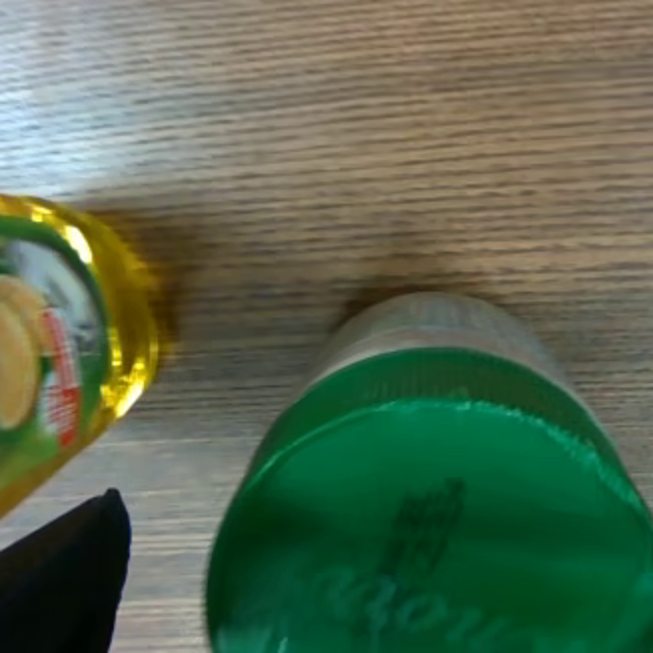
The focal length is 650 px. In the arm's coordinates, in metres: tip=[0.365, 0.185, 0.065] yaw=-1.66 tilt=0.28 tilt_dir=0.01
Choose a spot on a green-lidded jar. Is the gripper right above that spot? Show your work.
Green-lidded jar: pixel (440, 526)
Where the gripper would land: (395, 529)
Gap right in the image: about 0.006 m
Gap up in the image: about 0.008 m
Image right, in the arm's axes = (cos(yaw), sin(yaw)) = (cos(-1.66), sin(-1.66)) = (-0.089, -0.996)
Image up, in the arm's axes = (-sin(yaw), cos(yaw)) = (0.996, -0.089)
Move = gap right * image right + gap up * image up = 0.006 * (-0.089, -0.996) + 0.008 * (0.996, -0.089) = (0.007, -0.007) m
New position = tip + move = (0.365, 0.185) + (0.007, -0.007) = (0.372, 0.178) m
Distance to move = sqrt(0.007^2 + (-0.007)^2) = 0.010 m
Lined up (within 0.02 m)? 0.010 < 0.02, so yes
